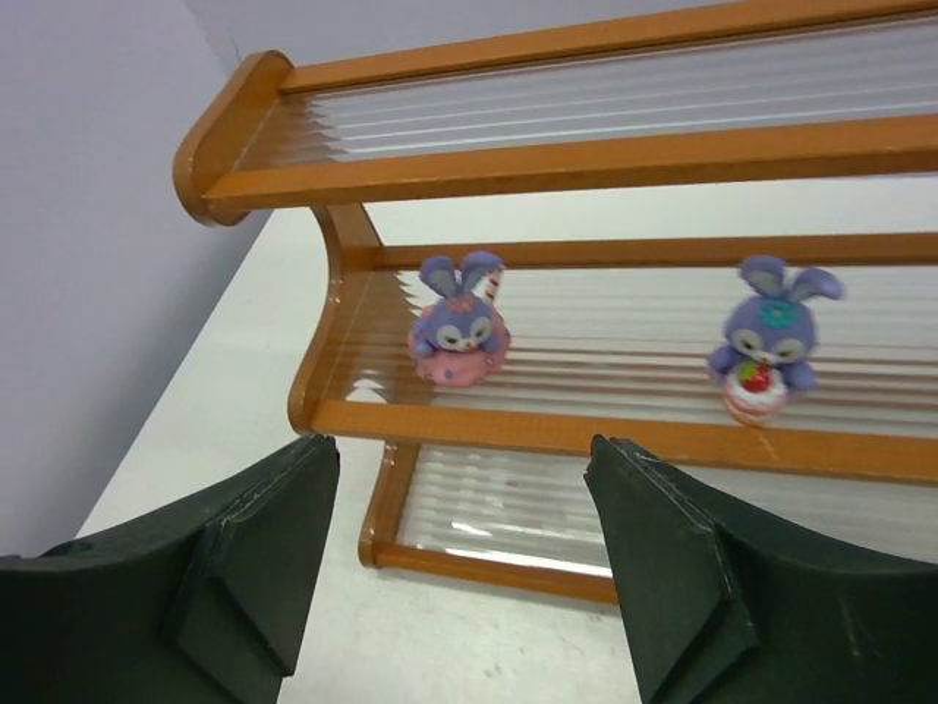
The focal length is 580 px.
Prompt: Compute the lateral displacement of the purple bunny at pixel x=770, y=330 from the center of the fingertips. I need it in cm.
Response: 13.2 right

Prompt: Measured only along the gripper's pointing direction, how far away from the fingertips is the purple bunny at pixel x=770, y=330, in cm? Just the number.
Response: 8.1

